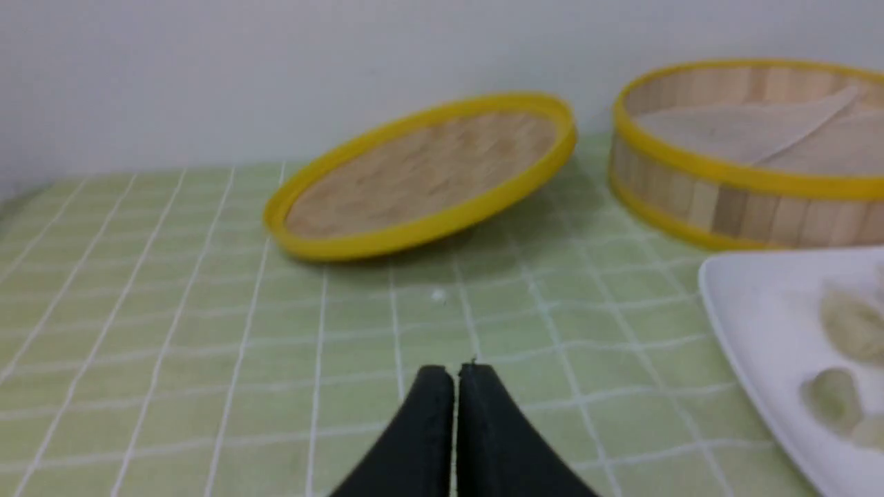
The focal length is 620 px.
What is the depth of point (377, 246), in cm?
39.4
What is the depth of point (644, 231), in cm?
47.8
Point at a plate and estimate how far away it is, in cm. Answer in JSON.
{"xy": [760, 285], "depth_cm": 39.7}
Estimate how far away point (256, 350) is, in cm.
38.3
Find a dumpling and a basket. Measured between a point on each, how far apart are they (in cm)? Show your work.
Dumpling: pixel (830, 394), depth ≈ 31.3 cm
Basket: pixel (726, 204), depth ≈ 42.6 cm
Offset across the image ≈ 10.4 cm
Depth offset = 42.6 - 31.3 = 11.3 cm
Straight-line distance = √(offset across the image² + depth offset²) = √(10.4² + 11.3²) = 15.4 cm
